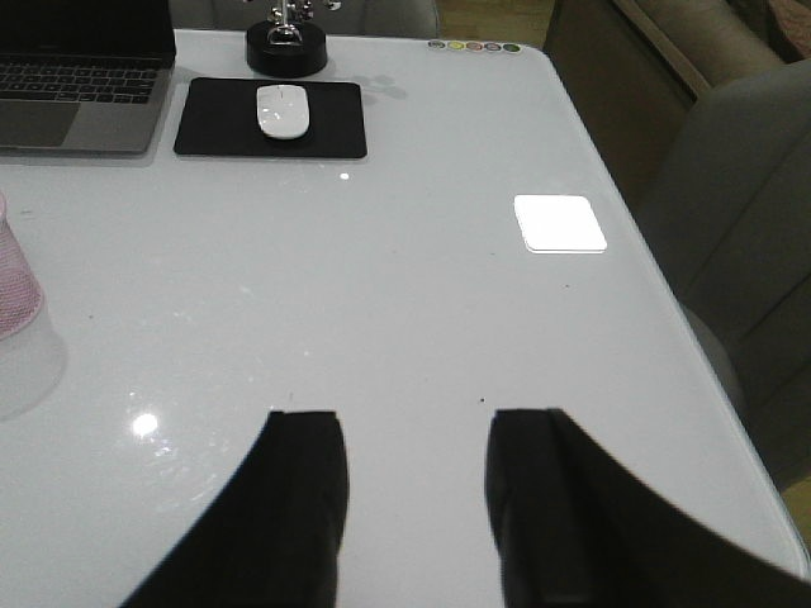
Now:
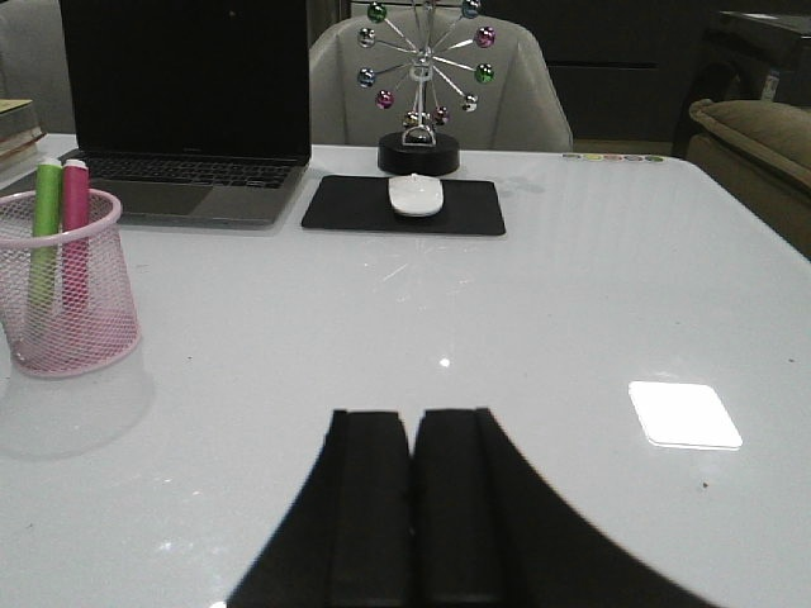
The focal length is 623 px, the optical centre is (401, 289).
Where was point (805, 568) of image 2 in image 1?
hidden
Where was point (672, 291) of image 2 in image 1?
[497, 216]
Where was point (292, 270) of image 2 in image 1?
[172, 209]
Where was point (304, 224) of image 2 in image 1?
[177, 150]
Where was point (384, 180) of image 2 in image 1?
[253, 89]
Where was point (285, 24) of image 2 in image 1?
out of view
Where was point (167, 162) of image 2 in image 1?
[24, 67]
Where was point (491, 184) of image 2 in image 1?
[357, 88]
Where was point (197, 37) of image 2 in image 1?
out of view
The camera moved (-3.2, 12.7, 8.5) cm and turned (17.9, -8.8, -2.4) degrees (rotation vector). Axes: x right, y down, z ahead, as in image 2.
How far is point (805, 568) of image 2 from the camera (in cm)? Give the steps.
Same point in image 1: hidden, so can't triangulate
Depth ≈ 29.4 cm
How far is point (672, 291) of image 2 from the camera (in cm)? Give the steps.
Same point in image 1: (497, 216)
Lens distortion: small
Without the rotation = (497, 216) rotated by (-17.9, 8.8, 2.4) degrees = (600, 420)
Disparity in y = 420 - 291 = 129 px
Pixels from centre = 420 - 289 = 131 px
Depth = (focal length × move down - pixels from centre × move ahead) / disparity = (623 × 12.7 - 131 × 8.5) / 129 = (7912.1 - 1113.5) / 129 = 6798.6 / 129 = 52.7 cm
